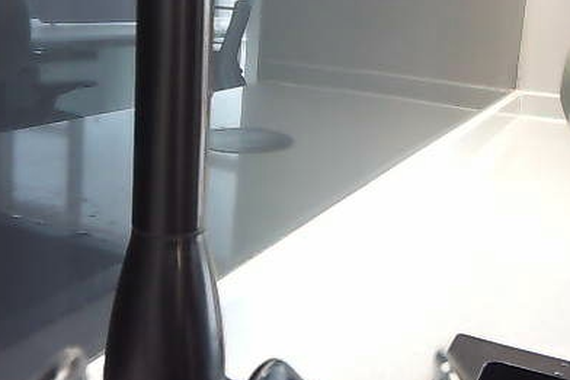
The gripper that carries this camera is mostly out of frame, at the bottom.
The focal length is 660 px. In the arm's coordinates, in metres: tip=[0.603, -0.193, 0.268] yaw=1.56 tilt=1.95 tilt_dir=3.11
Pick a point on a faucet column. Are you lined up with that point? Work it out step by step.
Faucet column: pixel (170, 96)
Going straight down, the gripper lands: below the picture
Offset right in the picture ~ -0.035 m
Offset up in the picture ~ 0.105 m
Picture right, in the arm's axes = (cos(yaw), sin(yaw)) = (cos(1.56), sin(1.56)) = (0.011, 1.000)
Picture up, in the arm's axes = (-sin(yaw), cos(yaw)) = (-1.000, 0.011)
Move = offset right * picture right + offset up * picture up = -0.035 * (0.011, 1.000) + 0.105 * (-1.000, 0.011) = (-0.105, -0.034) m
Target = tip + move = (0.603, -0.193) + (-0.105, -0.034) = (0.498, -0.227) m
Length of the move = sqrt((-0.105)**2 + (-0.034)**2) = 0.110 m
Lined up (within 0.02 m)? 0.110 >= 0.02, so no
